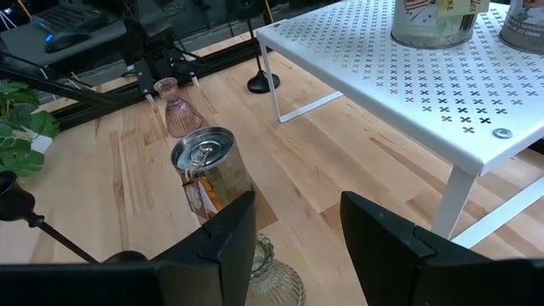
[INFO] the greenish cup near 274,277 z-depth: 0.23 metres
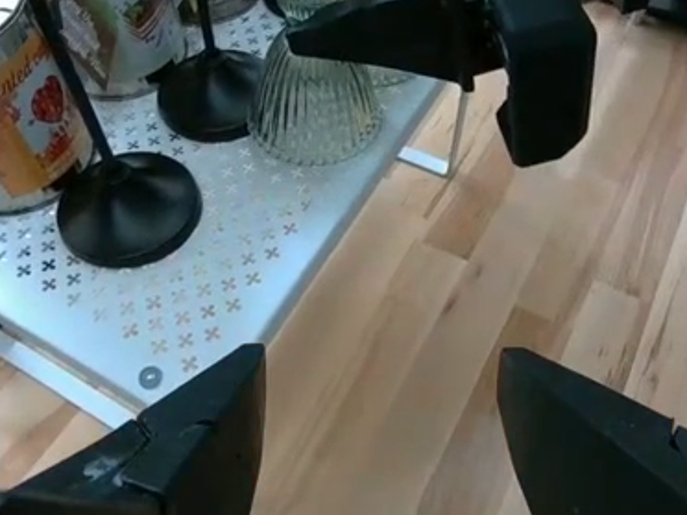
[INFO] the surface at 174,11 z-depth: 0.32 metres
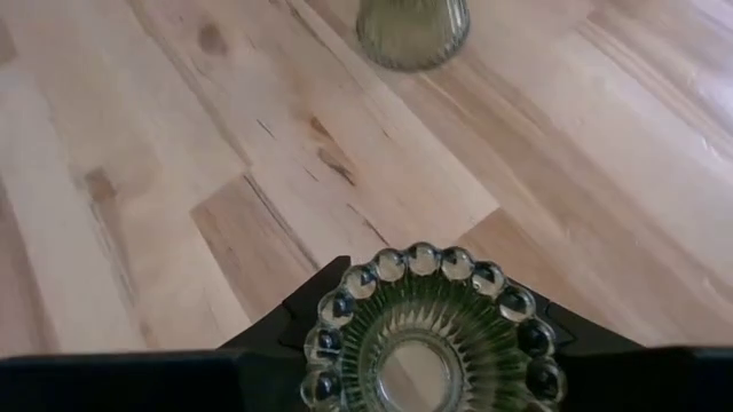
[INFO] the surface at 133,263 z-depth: 0.20 metres
